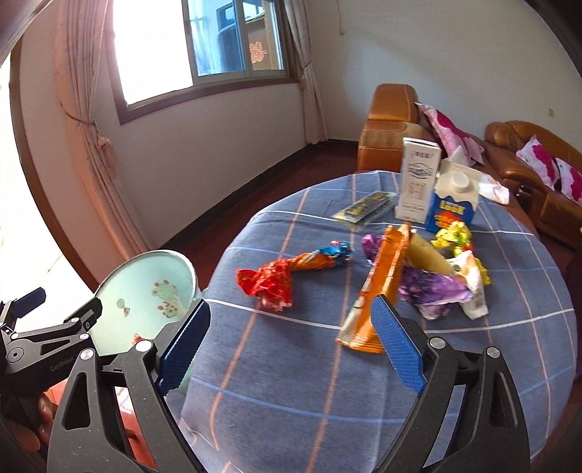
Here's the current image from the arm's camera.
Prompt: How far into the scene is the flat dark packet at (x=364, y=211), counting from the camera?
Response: Roughly 33.9 cm from the viewpoint.

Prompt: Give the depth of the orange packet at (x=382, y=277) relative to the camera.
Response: 21.5 cm from the camera.

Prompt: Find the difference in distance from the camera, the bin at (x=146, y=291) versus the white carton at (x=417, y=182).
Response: Close to 8.6 cm.

